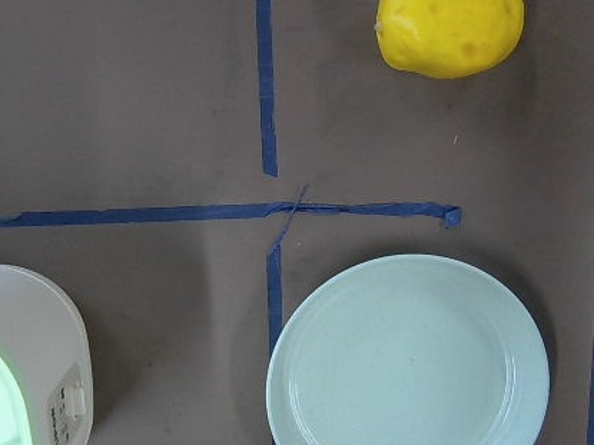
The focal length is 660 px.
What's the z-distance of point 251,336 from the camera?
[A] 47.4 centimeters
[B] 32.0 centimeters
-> A
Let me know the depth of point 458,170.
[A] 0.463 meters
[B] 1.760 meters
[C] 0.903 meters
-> A
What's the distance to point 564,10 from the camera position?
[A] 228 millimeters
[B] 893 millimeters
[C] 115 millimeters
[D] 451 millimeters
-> D
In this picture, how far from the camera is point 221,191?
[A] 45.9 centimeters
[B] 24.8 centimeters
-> A
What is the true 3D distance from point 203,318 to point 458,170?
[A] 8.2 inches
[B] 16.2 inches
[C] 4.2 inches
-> A
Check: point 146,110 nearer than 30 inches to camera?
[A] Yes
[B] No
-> A
